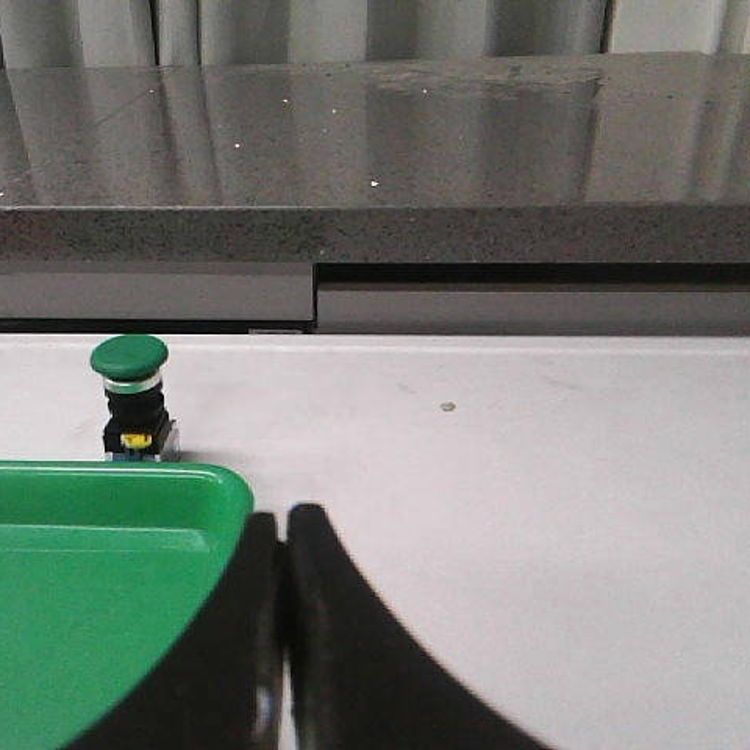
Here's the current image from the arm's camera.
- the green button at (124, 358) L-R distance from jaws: 80 mm left
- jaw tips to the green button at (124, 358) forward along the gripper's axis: 253 mm
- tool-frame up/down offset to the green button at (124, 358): 62 mm down
